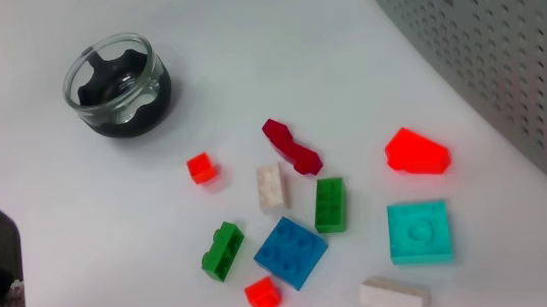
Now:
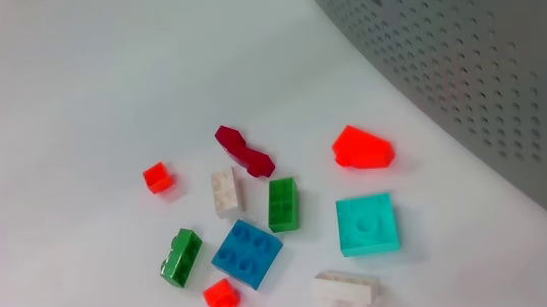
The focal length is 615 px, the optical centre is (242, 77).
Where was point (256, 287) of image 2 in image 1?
[298, 287]
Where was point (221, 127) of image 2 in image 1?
[269, 120]
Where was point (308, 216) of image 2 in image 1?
[356, 218]
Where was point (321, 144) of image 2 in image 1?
[372, 145]
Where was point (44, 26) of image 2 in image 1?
[91, 6]
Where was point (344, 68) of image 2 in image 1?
[400, 67]
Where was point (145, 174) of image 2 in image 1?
[188, 163]
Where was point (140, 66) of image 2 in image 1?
[186, 52]
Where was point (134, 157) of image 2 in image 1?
[178, 144]
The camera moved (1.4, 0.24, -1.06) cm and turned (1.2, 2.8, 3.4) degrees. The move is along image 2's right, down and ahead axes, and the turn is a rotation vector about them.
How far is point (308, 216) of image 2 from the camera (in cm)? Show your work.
Match in image 1: (356, 218)
Lens distortion: small
Corrected for the turn = (356, 218) rotated by (-1.2, -2.8, -3.4) degrees = (334, 224)
Shift in x = 334 - 308 = 26 px
Pixels from centre = 334 - 242 = 92 px
Depth = (focal length * move right - pixels from centre * move ahead) / shift = (615 * 1.4 - 92 * (-1.06)) / 26 = (861 - (-97.52)) / 26 = 958.52 / 26 = 36.9 cm
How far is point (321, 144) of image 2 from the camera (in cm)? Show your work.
Match in image 1: (372, 145)
Lens distortion: small
Corrected for the turn = (372, 145) rotated by (-1.2, -2.8, -3.4) degrees = (345, 150)
Shift in x = 345 - 321 = 24 px
Pixels from centre = 345 - 242 = 103 px
Depth = (focal length * move right - pixels from centre * move ahead) / shift = (615 * 1.4 - 103 * (-1.06)) / 24 = (861 - (-109.18)) / 24 = 970.18 / 24 = 40.4 cm
